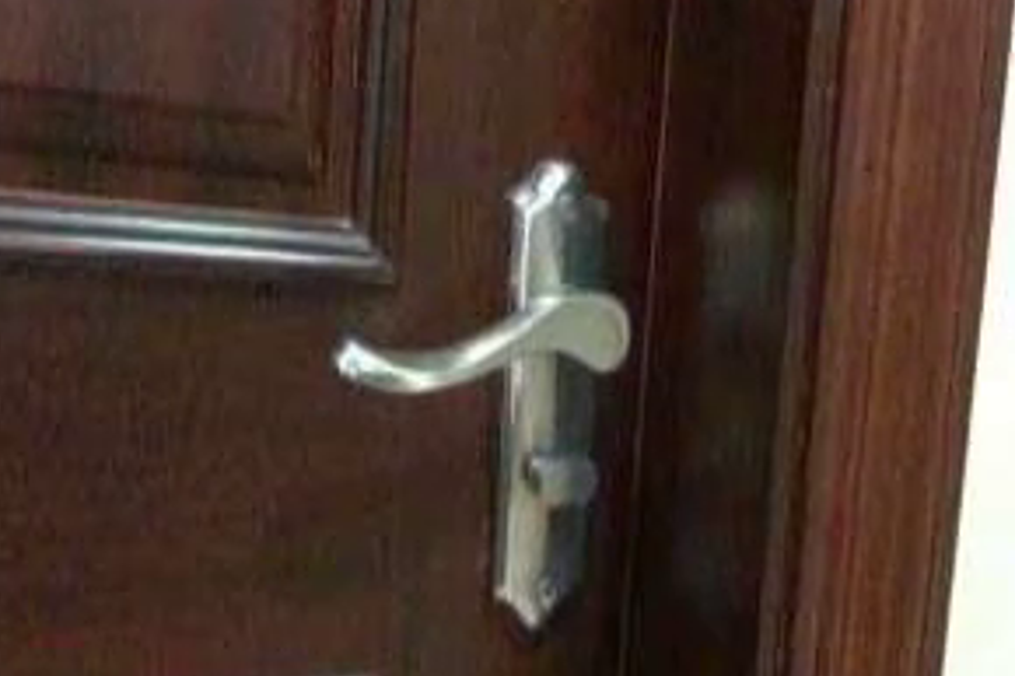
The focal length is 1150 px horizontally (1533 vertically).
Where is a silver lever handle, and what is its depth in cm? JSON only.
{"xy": [575, 323], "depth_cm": 44.8}
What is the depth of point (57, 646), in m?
0.43
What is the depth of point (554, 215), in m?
0.48
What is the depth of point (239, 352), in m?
0.44
